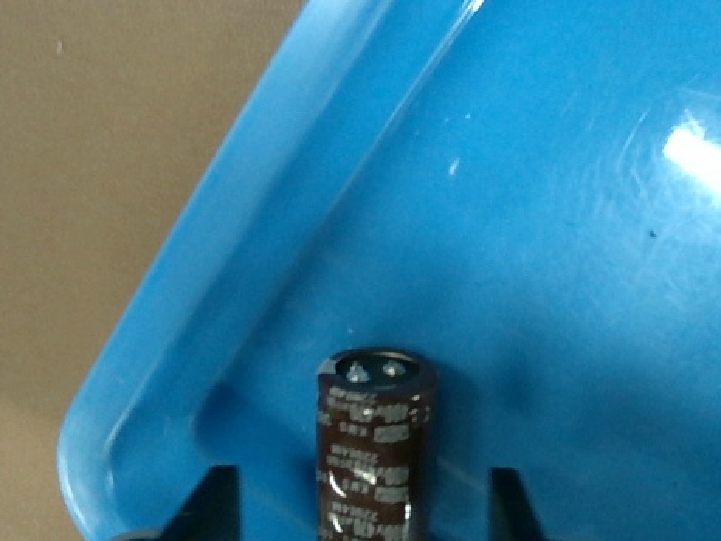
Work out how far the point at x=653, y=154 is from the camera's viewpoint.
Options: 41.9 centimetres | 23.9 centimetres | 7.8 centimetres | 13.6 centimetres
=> 13.6 centimetres
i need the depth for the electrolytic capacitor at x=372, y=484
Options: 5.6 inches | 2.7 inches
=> 5.6 inches
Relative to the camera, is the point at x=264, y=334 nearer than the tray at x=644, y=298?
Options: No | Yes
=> No
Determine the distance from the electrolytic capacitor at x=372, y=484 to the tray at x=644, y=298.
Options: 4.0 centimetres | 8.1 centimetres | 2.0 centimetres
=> 8.1 centimetres
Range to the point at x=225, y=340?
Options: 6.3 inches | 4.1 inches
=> 6.3 inches
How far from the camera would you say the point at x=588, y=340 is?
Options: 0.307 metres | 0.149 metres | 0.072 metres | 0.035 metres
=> 0.149 metres
